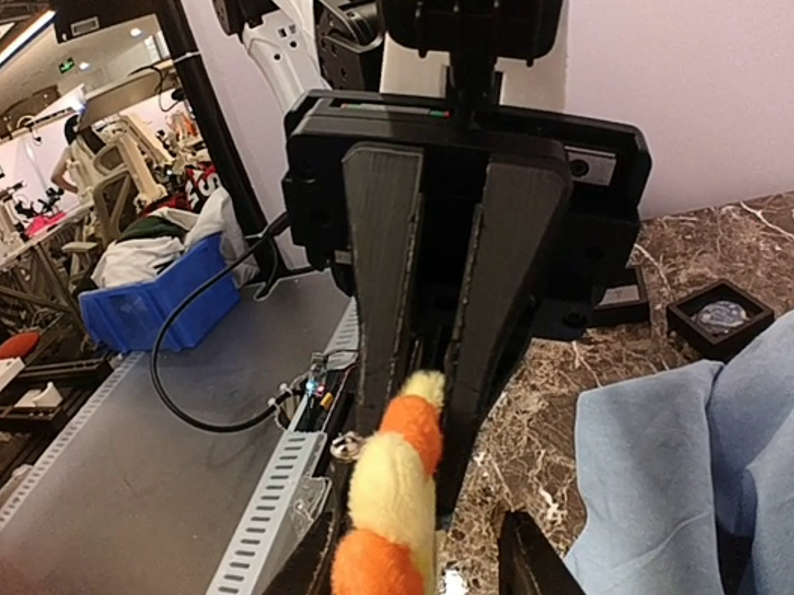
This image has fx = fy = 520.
### How far does the garment at pixel 791,443 lie from the point of view of this shot, in centimetres?
17.3 centimetres.

### Must the end effector translate rightward to align with the garment at pixel 791,443? Reply YES or NO.
YES.

